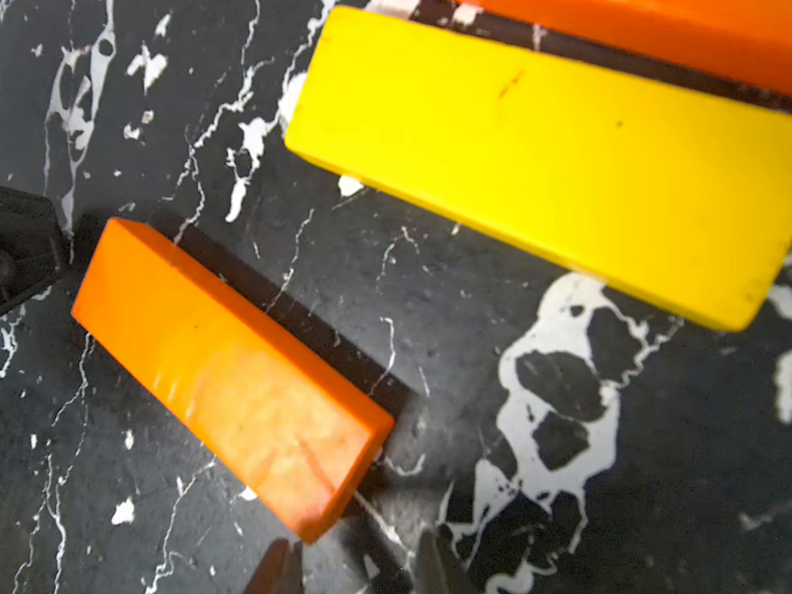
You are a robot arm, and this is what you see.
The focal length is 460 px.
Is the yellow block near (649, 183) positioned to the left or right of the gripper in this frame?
right

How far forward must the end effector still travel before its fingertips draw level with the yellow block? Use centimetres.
about 1 cm

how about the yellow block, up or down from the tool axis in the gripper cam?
up

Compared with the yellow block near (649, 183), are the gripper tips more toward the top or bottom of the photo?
bottom

